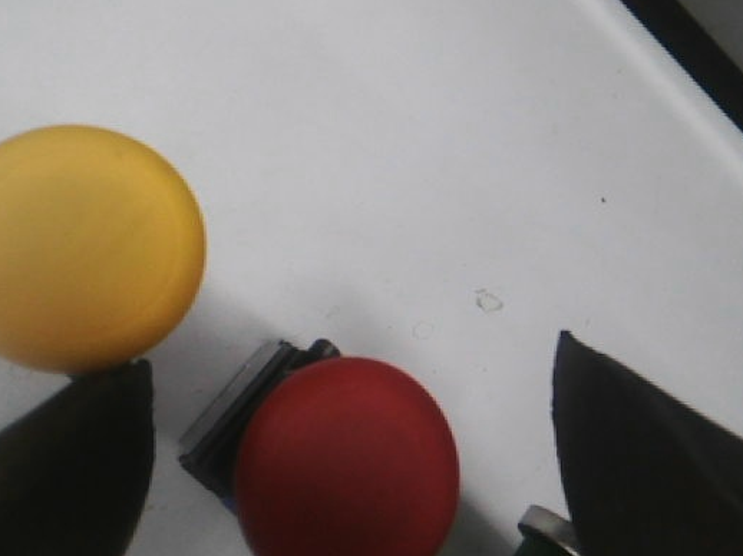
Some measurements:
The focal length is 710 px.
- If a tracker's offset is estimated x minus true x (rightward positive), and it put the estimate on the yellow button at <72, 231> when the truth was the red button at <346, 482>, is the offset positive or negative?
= negative
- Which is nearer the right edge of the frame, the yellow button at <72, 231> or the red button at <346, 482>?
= the red button
